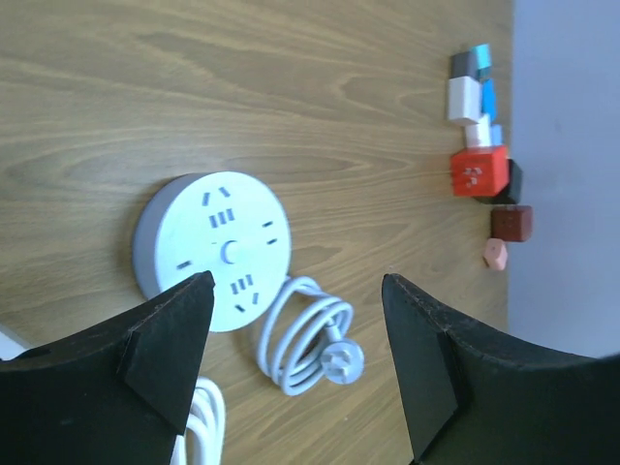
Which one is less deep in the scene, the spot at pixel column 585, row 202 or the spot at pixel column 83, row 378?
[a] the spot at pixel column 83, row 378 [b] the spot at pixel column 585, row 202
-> [a] the spot at pixel column 83, row 378
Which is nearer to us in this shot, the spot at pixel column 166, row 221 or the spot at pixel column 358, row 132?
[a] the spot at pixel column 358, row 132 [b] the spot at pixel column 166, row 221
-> [b] the spot at pixel column 166, row 221
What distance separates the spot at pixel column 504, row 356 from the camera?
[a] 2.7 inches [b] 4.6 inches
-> [a] 2.7 inches
